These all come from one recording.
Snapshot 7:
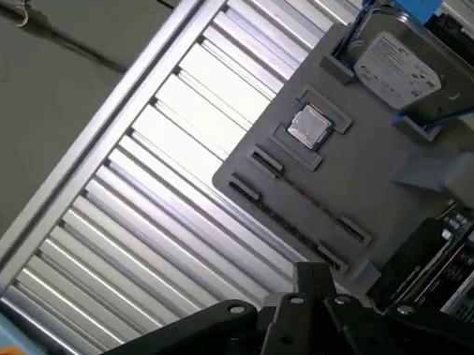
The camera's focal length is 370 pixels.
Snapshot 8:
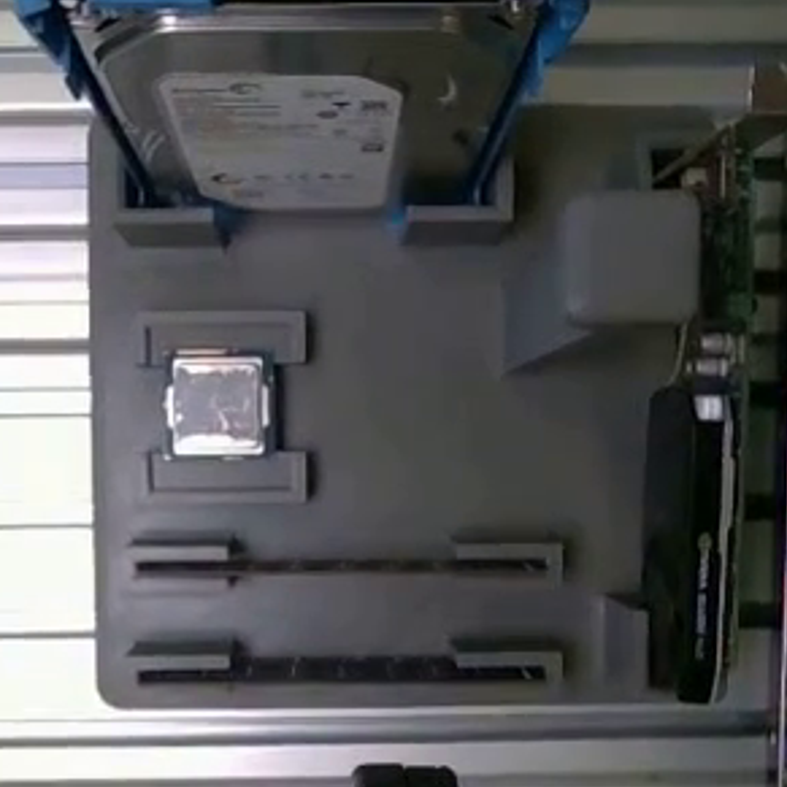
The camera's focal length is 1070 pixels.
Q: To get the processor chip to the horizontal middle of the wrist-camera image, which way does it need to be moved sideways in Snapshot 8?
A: Right
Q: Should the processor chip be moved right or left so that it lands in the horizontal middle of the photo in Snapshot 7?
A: Left
